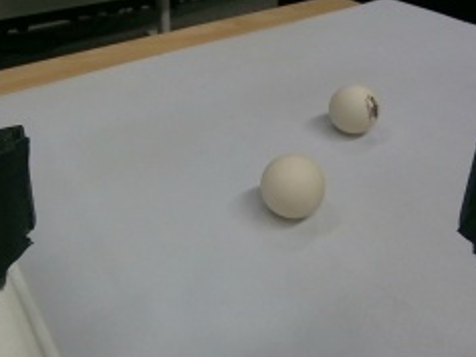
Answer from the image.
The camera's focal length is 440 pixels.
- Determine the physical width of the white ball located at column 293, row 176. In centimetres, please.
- 3.8 cm wide.
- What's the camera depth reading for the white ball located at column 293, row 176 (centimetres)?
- Looks like 26.2 cm.
